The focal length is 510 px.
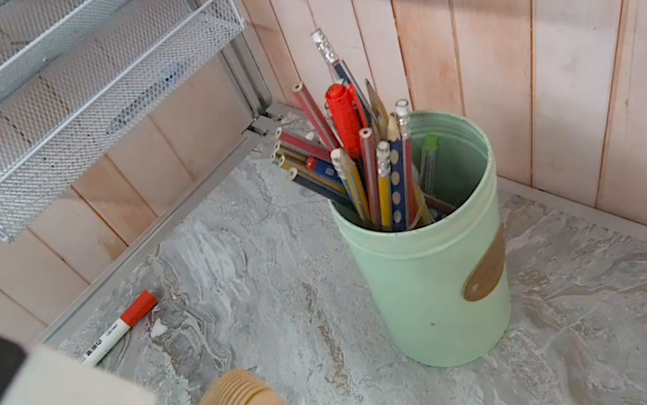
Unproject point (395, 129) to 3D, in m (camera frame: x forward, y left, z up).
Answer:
(0.273, -0.039, 0.035)

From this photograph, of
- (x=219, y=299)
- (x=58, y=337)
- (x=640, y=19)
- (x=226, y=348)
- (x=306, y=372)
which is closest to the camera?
(x=640, y=19)

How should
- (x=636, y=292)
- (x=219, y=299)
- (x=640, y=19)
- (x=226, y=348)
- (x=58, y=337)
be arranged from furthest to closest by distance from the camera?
(x=58, y=337) → (x=219, y=299) → (x=226, y=348) → (x=636, y=292) → (x=640, y=19)

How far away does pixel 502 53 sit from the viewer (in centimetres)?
43.1

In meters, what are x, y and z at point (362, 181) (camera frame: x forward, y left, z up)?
(0.297, -0.023, 0.010)

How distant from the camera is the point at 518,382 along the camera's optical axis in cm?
36.1

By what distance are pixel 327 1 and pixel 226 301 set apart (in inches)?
12.35

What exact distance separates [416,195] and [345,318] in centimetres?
18.3

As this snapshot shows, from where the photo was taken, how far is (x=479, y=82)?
1.538ft

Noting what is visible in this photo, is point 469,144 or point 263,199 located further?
point 263,199

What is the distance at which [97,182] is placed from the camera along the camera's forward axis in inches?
25.07

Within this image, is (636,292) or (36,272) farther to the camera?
(36,272)

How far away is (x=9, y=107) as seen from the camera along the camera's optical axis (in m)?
0.551

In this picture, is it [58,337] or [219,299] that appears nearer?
[219,299]

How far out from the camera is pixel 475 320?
0.350 metres

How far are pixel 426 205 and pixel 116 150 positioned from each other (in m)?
0.450

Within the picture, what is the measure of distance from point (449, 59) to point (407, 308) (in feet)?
0.790

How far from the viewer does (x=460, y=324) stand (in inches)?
13.78

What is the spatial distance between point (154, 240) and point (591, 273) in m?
0.505

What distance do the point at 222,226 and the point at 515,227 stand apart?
0.335m

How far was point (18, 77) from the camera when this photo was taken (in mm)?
530

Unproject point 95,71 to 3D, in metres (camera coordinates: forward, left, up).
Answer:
(0.592, 0.249, 0.130)

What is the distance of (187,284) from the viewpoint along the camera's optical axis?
22.35 inches
